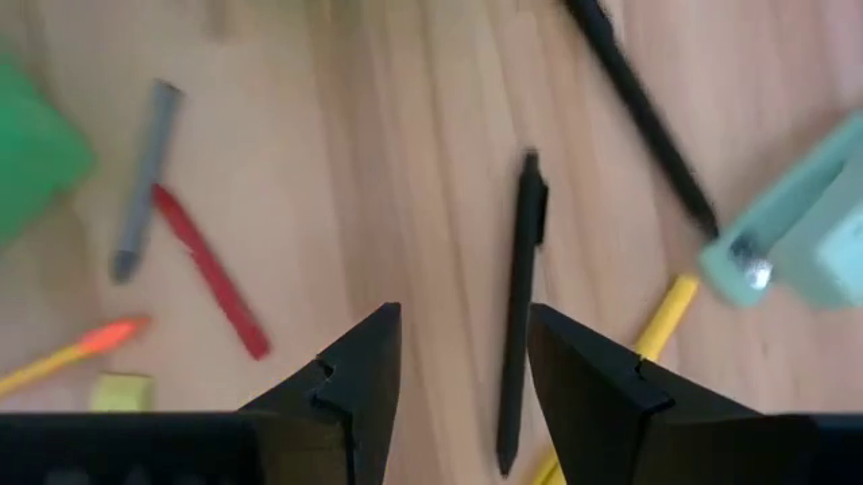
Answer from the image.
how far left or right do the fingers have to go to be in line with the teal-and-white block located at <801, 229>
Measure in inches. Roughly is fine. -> right by 5
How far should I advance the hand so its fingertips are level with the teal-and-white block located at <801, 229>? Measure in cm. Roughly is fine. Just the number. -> 6
